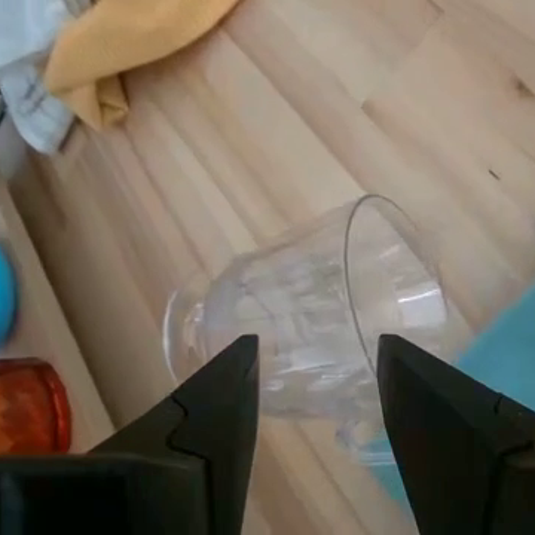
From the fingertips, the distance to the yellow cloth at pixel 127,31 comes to 22 centimeters.
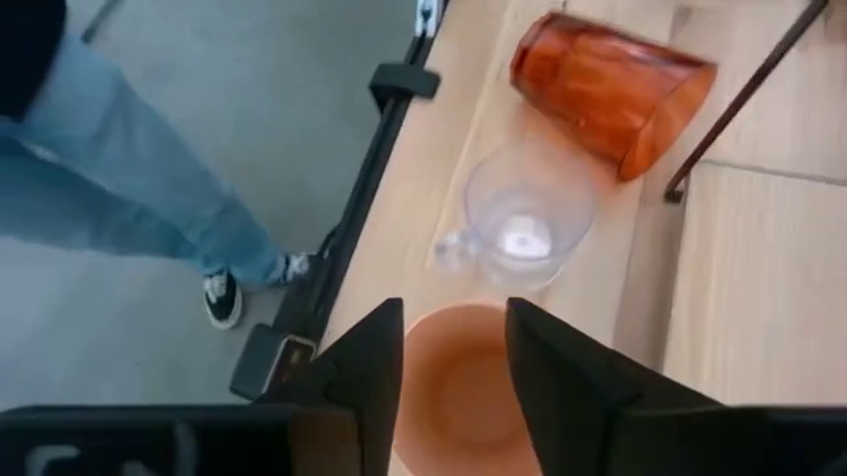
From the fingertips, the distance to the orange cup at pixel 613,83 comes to 23 centimeters.
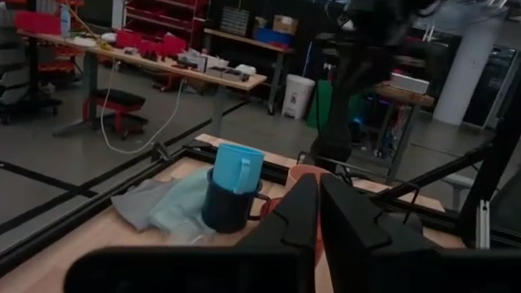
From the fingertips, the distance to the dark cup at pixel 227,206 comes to 45 centimeters.
